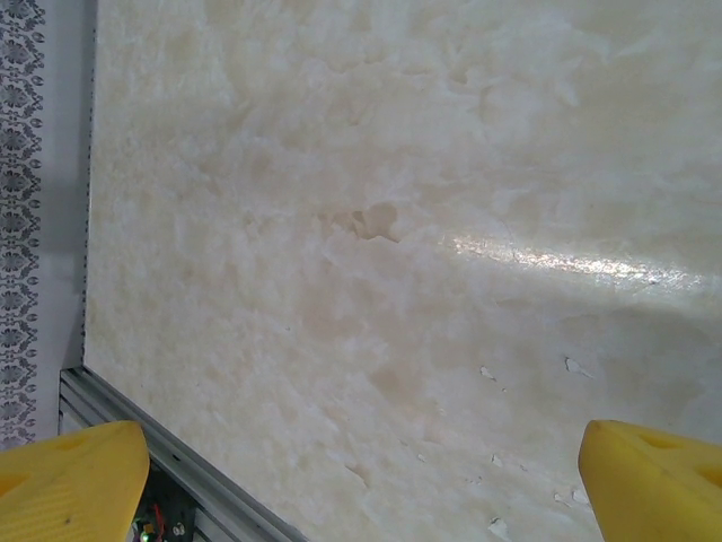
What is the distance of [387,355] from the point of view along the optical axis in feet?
1.051

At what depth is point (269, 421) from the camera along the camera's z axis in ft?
1.330

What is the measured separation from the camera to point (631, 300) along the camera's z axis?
8.85 inches

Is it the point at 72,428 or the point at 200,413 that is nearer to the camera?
the point at 200,413

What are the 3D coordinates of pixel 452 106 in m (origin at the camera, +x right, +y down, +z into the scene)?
(0.058, -0.108, 0.282)

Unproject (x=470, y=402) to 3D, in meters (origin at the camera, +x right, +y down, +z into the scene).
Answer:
(0.070, 0.080, 0.281)

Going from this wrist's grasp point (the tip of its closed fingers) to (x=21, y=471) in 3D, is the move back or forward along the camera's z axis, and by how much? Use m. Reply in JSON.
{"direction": "back", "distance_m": 0.023}

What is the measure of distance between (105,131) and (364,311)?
0.496m

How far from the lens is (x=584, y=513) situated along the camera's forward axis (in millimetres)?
242

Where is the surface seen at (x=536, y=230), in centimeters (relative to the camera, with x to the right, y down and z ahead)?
(10.0, -2.6, 25.3)

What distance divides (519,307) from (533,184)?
0.234 ft

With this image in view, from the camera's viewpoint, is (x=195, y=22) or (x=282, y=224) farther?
(x=195, y=22)

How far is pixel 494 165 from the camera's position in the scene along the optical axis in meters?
0.267

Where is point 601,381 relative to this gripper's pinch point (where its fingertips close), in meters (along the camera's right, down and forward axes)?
(0.127, 0.021, 0.141)

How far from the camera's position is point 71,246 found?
717mm

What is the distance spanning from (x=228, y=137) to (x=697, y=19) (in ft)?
1.190

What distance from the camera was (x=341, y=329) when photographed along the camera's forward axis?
0.347 m

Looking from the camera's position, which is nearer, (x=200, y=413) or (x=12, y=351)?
(x=200, y=413)

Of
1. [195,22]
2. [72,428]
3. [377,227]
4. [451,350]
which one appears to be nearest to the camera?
[451,350]

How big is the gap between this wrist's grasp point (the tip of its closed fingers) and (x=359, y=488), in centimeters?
28.0

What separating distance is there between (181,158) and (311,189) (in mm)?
206

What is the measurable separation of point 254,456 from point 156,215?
0.298 m

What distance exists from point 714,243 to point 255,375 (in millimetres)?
355

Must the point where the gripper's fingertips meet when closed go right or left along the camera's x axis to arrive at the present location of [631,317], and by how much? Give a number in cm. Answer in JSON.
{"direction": "right", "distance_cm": 13.7}

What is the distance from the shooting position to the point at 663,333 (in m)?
0.216

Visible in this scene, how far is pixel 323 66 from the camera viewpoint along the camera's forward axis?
349 mm

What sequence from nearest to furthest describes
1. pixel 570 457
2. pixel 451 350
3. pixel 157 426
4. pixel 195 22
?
pixel 570 457
pixel 451 350
pixel 195 22
pixel 157 426
